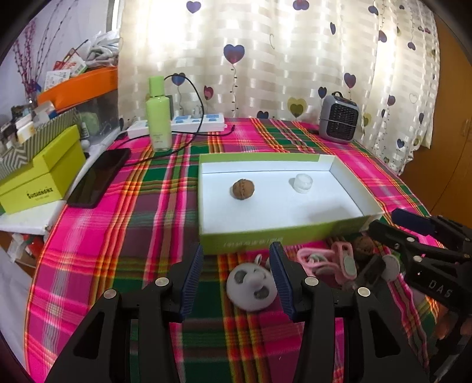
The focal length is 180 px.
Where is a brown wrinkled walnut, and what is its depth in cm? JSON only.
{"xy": [243, 189], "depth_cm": 22.6}
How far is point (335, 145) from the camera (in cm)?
43.0
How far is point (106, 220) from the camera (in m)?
0.198
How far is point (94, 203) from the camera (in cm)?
21.0
